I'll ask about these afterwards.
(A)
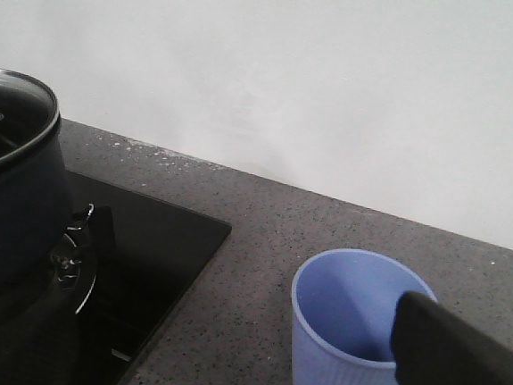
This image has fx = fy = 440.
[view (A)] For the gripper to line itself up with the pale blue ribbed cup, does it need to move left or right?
right
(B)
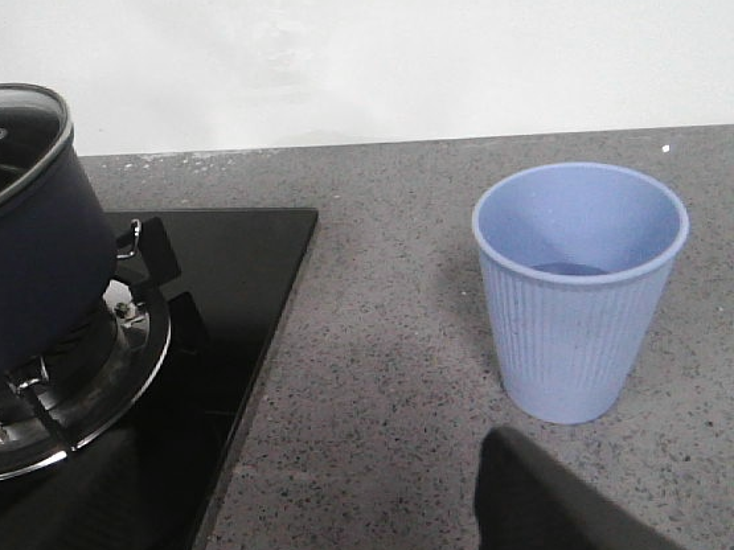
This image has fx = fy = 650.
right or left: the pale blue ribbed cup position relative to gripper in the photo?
right
